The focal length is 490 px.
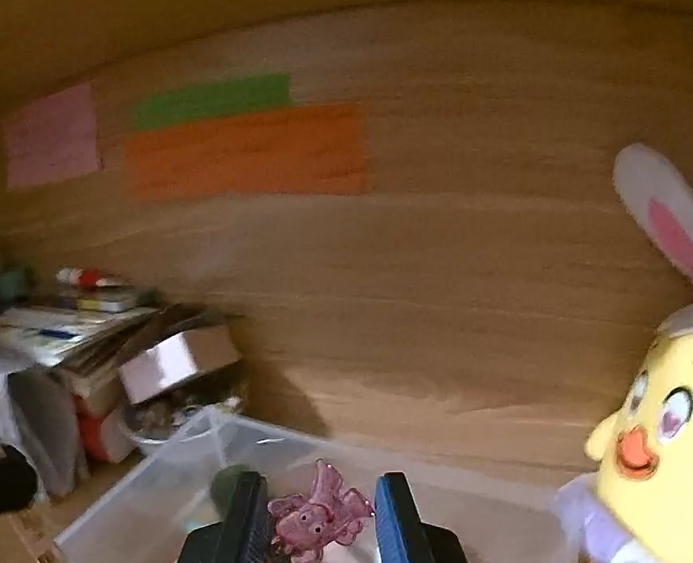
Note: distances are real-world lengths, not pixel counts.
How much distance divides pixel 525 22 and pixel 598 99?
0.217 feet

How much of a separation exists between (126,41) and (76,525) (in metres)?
0.324

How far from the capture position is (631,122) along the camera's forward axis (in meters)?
0.268

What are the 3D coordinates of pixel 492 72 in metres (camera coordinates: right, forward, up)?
(0.094, 0.290, 0.139)

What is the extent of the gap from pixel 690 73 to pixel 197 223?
1.270ft

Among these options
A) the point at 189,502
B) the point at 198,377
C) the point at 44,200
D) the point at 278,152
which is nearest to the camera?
the point at 189,502

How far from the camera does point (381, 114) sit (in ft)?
1.058

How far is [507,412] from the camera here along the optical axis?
361 millimetres

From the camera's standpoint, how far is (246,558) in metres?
0.078

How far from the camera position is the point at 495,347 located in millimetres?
349

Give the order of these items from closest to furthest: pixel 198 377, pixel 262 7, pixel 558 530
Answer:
pixel 558 530 → pixel 262 7 → pixel 198 377

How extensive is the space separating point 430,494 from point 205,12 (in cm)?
33.0

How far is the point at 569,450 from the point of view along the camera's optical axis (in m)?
0.350

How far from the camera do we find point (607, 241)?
29.8 cm

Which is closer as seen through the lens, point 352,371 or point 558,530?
point 558,530

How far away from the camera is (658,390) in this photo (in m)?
0.226

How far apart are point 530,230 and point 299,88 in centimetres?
18.6

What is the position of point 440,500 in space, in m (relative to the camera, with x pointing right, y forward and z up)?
(0.058, 0.270, -0.129)

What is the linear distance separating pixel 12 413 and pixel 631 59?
0.496 m

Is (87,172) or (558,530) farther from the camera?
(87,172)

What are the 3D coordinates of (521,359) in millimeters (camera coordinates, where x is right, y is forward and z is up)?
(130, 345, -54)

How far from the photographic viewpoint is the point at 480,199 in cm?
32.1
